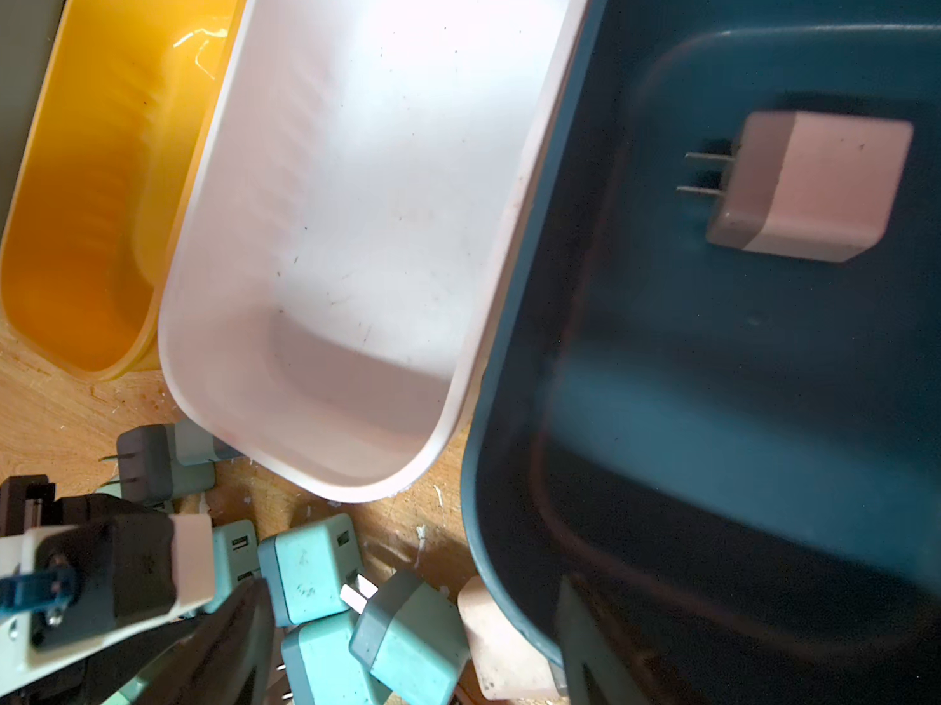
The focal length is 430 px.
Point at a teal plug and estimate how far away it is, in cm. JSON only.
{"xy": [408, 639], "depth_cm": 17.5}
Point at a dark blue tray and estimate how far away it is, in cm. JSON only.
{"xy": [755, 430], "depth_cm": 16.6}
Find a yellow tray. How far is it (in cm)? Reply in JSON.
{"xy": [145, 39], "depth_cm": 31.2}
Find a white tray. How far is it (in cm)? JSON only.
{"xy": [332, 300], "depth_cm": 25.0}
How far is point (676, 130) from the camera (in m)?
0.186
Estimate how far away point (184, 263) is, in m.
0.216
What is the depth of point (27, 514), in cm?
17.2
